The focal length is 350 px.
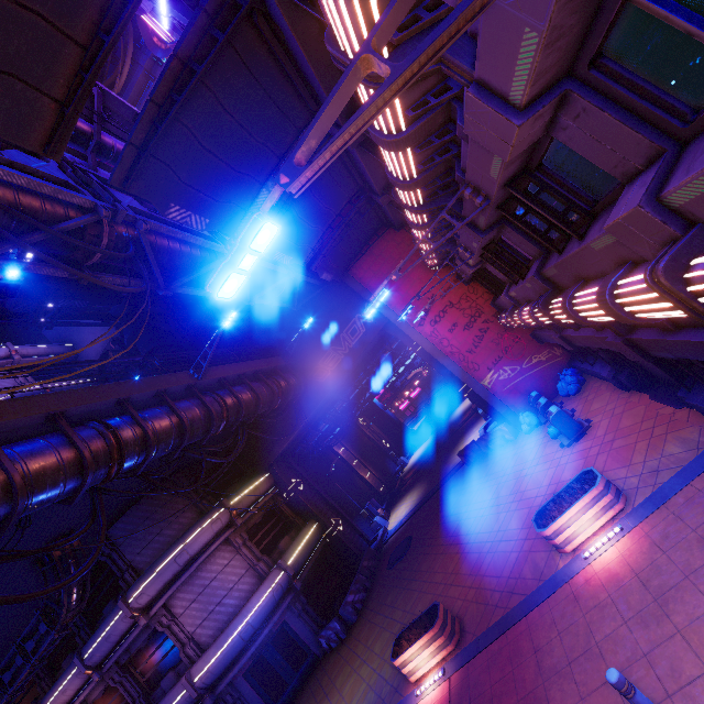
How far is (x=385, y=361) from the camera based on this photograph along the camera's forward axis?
87.5 feet

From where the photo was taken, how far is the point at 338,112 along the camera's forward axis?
99.3 inches

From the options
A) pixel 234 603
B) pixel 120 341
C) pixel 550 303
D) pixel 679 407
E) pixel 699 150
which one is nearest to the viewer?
pixel 699 150

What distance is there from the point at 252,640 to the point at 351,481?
592 inches

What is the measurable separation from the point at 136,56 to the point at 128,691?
4708cm

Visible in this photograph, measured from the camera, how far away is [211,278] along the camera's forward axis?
267cm

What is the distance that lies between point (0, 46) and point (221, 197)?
4.71m

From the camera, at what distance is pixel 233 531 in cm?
1977

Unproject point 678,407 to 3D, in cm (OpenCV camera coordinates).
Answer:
(898, 153, 970)

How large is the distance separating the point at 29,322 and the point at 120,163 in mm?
15563

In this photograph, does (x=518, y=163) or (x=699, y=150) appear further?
(x=518, y=163)

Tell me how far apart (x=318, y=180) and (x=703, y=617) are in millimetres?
13622

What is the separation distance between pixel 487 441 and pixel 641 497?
10.9 m

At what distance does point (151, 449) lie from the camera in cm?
1089

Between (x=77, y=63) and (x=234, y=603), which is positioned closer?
(x=77, y=63)

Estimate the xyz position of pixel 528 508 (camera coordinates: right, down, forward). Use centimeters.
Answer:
(614, 545, 1223)

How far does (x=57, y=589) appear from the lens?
8.03 meters

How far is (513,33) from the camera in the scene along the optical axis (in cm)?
310

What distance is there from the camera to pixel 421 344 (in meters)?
19.0

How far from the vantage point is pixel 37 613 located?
1502 centimetres

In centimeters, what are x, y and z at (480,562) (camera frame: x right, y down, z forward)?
(447, 734, 1227)

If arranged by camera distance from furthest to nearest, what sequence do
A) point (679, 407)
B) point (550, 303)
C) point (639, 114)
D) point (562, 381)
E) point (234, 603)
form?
point (234, 603)
point (562, 381)
point (679, 407)
point (550, 303)
point (639, 114)

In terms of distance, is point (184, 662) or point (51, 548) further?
point (184, 662)
